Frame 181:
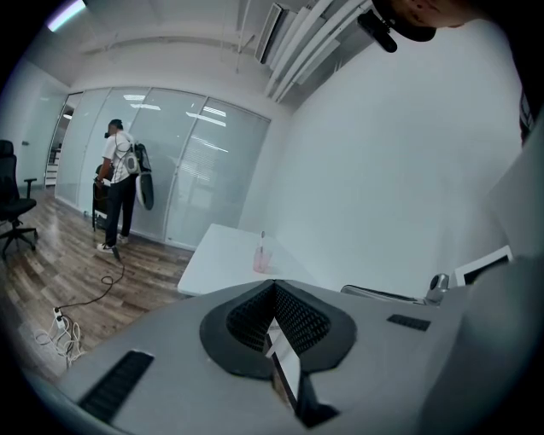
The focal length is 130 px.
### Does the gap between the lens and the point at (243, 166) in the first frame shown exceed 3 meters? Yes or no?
No.

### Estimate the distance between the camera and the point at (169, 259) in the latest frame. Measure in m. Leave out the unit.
1.39

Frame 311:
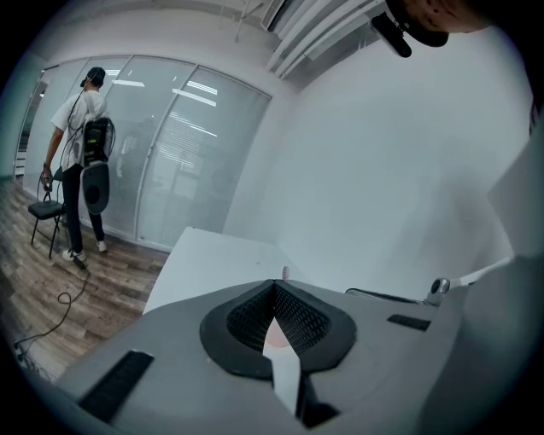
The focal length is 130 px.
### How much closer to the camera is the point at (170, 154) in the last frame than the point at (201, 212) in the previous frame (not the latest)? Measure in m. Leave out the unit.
0.65

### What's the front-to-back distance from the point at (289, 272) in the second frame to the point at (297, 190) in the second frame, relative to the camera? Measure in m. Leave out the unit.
0.31

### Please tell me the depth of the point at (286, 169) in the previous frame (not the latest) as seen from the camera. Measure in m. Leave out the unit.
1.50

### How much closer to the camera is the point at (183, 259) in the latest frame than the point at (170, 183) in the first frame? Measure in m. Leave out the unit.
1.18

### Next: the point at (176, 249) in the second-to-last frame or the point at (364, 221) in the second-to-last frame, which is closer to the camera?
point at (364, 221) in the second-to-last frame

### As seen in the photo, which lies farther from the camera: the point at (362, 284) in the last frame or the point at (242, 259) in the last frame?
point at (242, 259) in the last frame

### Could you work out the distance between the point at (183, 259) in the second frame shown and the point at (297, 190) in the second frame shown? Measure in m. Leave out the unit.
0.80

